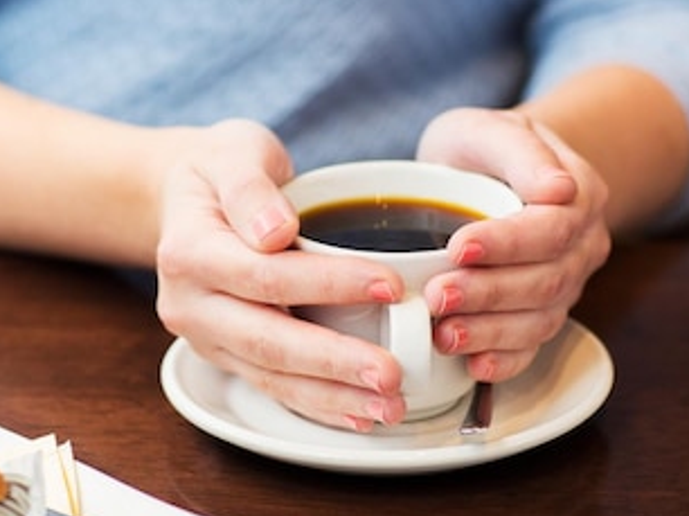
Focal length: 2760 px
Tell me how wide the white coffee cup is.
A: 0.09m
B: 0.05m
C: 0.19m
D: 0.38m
A
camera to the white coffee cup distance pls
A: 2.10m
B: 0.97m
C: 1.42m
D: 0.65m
B
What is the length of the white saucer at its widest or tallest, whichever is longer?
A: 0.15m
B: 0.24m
A
